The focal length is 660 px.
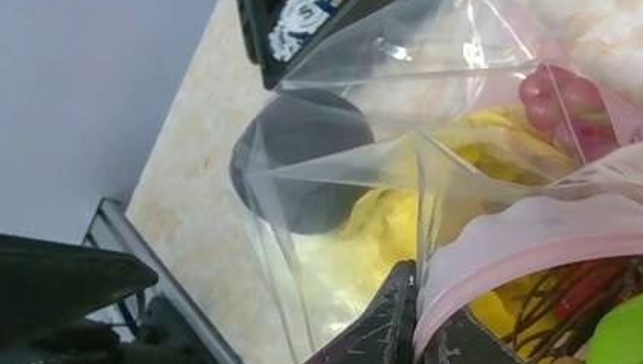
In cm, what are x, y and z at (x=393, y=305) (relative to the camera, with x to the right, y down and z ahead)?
(1.3, 2.1, 11.2)

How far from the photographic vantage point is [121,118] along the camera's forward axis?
74.5 centimetres

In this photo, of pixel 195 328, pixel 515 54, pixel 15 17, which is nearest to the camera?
pixel 515 54

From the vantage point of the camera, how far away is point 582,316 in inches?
9.13

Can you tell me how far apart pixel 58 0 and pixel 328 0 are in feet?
1.204

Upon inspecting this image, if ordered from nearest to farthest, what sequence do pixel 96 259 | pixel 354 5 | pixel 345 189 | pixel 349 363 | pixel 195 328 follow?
pixel 349 363 < pixel 96 259 < pixel 345 189 < pixel 354 5 < pixel 195 328

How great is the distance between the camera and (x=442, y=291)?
4.62 inches

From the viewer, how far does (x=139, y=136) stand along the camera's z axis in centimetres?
76.0

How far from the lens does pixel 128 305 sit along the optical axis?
1.993 ft

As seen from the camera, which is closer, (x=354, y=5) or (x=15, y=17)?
(x=354, y=5)

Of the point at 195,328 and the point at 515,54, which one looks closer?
the point at 515,54

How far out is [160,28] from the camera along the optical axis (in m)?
0.732

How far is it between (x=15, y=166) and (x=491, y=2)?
53.2 centimetres

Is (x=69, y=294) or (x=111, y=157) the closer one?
(x=69, y=294)

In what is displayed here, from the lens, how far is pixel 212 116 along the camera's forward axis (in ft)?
2.048

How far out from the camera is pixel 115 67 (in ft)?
2.373

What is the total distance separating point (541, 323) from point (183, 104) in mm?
509

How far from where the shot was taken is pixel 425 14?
0.384 m

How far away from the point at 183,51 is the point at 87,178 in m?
0.169

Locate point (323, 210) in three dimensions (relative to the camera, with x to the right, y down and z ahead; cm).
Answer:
(0.2, 1.3, 29.6)

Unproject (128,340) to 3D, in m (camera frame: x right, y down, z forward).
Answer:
(-0.153, 0.129, 0.571)

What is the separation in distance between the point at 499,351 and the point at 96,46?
684 mm

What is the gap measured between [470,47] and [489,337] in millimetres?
309
